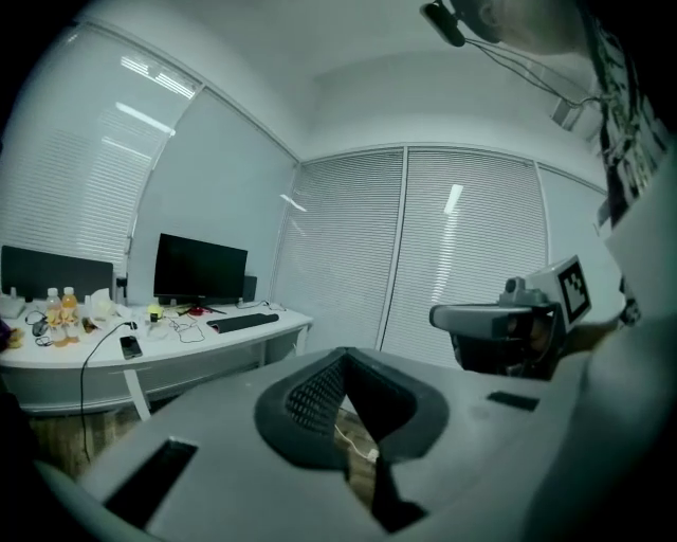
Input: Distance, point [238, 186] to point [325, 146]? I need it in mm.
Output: 1082
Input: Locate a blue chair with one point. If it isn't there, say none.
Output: none
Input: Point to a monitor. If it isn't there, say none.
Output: [199, 269]
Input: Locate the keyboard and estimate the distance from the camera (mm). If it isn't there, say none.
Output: [241, 323], 927 mm
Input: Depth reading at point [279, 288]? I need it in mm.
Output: 1610
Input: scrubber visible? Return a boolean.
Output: False
